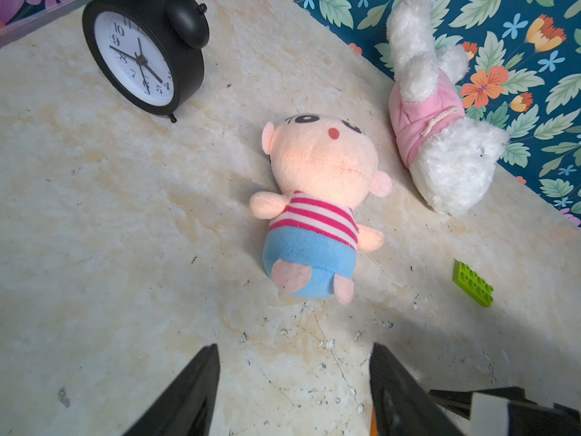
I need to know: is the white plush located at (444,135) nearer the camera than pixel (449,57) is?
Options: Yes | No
Yes
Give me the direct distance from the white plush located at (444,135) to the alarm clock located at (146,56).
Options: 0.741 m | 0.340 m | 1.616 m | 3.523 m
0.340 m
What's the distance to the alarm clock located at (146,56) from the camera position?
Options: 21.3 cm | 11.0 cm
21.3 cm
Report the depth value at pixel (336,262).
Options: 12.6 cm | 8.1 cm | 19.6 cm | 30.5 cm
19.6 cm
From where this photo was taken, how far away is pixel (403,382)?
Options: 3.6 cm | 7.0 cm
7.0 cm
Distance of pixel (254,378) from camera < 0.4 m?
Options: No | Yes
Yes
